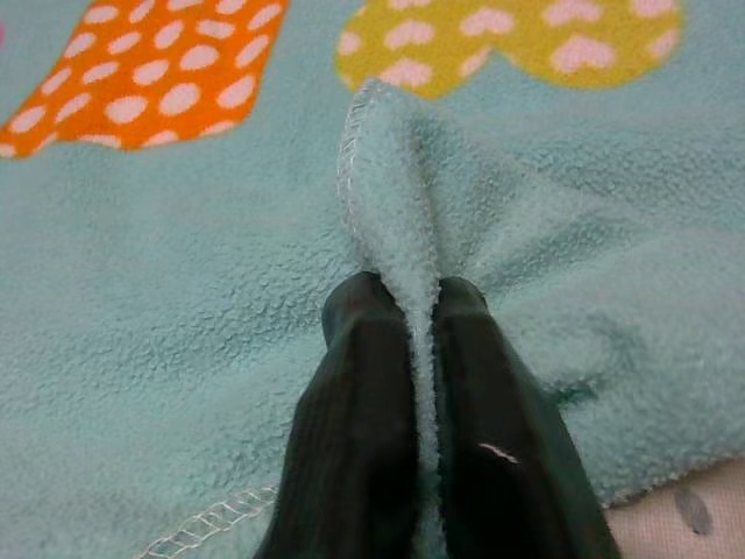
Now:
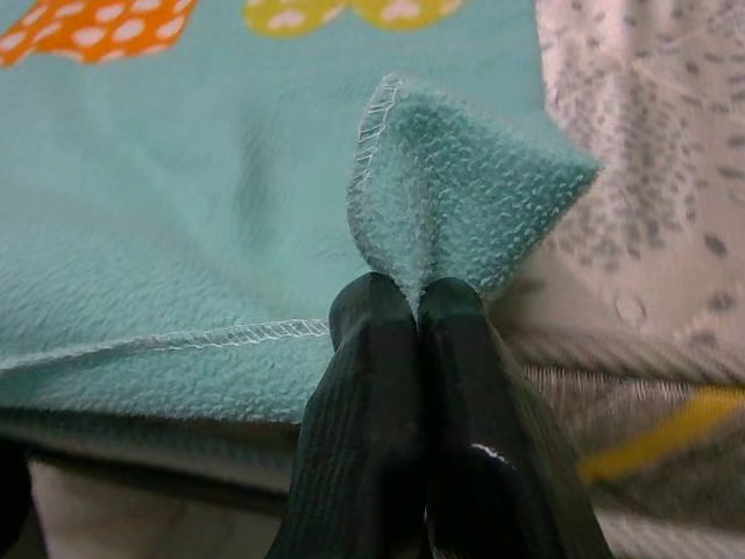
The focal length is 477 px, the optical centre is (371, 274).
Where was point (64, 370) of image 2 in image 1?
out of view
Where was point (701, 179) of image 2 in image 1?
out of view
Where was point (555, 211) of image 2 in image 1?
moved
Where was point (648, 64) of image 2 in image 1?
out of view
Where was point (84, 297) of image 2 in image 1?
out of view
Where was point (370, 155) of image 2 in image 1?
moved
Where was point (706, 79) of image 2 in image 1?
out of view
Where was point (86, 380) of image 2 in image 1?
out of view
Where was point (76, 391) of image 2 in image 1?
out of view
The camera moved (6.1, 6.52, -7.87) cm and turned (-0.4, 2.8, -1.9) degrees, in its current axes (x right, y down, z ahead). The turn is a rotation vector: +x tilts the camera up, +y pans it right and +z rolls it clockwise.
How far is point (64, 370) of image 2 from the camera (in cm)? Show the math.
Match in image 1: out of view, so can't triangulate
Depth by eye ≈ 11.7 cm
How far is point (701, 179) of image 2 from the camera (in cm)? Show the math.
Match in image 1: out of view, so can't triangulate
Depth by eye ≈ 14.3 cm
